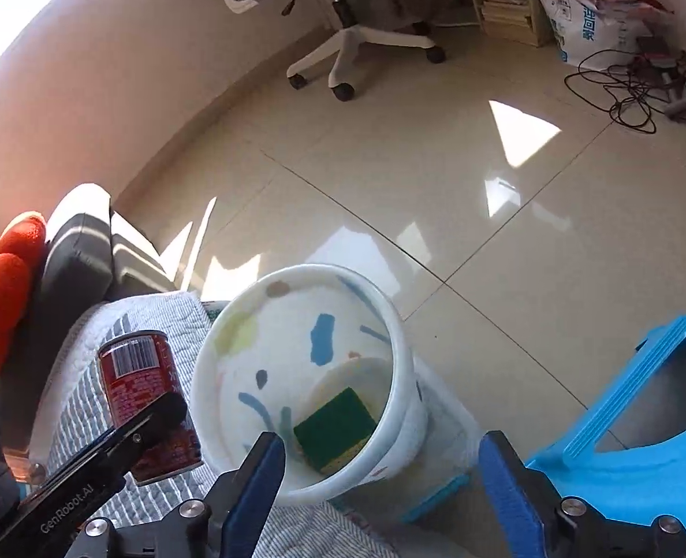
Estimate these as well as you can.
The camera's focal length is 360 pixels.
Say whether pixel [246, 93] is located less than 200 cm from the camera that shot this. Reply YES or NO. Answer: YES
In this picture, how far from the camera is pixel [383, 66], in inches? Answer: Its depth is about 42.5 in.
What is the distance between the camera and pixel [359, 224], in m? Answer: Maybe 0.729 m.
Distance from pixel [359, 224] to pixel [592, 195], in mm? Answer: Approximately 471 mm.
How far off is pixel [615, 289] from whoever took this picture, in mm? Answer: About 448 mm.
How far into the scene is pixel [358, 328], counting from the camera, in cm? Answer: Its depth is about 35.8 cm.
